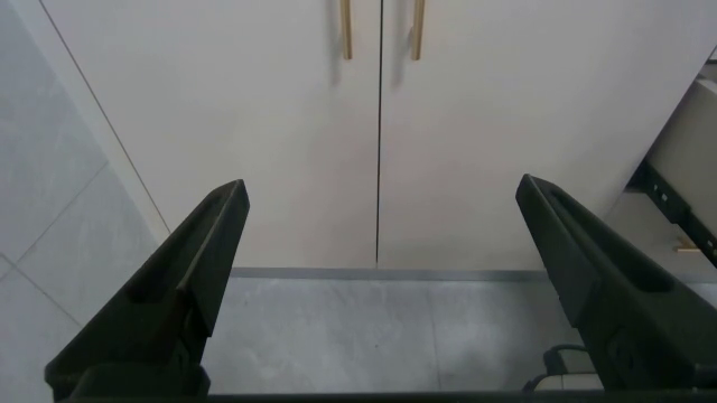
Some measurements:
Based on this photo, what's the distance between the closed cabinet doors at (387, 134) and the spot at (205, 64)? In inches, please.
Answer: 10 inches
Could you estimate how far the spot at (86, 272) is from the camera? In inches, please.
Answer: 21 inches
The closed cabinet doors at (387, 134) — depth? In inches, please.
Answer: 20 inches
